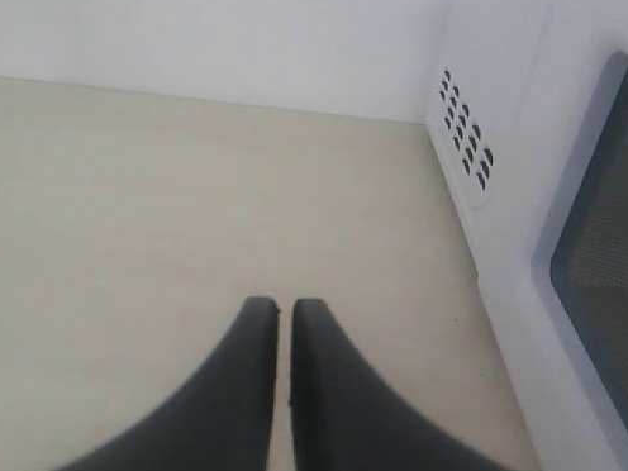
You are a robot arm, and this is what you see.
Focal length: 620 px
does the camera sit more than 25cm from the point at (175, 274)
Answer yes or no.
yes

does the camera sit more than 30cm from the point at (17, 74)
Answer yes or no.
yes

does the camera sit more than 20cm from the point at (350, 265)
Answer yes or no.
yes

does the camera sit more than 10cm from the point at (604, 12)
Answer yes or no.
yes

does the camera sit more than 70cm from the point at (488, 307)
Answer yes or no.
no

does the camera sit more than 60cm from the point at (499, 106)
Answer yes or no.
no

